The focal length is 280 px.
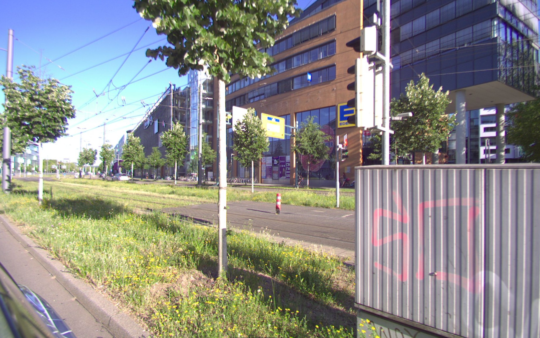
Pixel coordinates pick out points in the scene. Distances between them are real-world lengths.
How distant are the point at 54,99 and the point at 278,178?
34.8 metres

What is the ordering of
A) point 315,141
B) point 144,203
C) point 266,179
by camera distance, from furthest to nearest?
point 266,179
point 315,141
point 144,203

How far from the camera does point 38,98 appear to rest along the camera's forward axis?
1089 centimetres

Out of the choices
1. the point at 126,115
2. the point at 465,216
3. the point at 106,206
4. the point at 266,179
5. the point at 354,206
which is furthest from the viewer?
the point at 266,179

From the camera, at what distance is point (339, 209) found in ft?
43.5

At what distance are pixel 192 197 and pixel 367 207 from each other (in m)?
12.5

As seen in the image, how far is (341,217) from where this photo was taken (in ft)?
35.2

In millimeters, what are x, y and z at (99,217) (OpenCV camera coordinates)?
(-5120, 1481, 8665)

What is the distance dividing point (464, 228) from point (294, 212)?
5969mm

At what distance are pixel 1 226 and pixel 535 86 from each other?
37826 millimetres

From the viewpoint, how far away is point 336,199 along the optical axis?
45.4ft

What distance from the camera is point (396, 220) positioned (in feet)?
32.6

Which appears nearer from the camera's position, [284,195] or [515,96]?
[284,195]

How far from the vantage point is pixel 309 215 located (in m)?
11.0

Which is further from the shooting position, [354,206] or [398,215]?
[354,206]

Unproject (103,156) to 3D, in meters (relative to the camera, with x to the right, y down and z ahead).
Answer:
(-24.92, -1.75, 43.19)

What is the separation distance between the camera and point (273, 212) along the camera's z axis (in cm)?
1173

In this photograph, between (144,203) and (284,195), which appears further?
(284,195)

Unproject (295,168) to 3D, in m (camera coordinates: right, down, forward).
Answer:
(4.32, 0.06, 41.31)

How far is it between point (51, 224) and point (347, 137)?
32.6 meters

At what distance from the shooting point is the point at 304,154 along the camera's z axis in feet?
101

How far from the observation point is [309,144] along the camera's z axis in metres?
30.3

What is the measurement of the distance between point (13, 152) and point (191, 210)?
15.5m
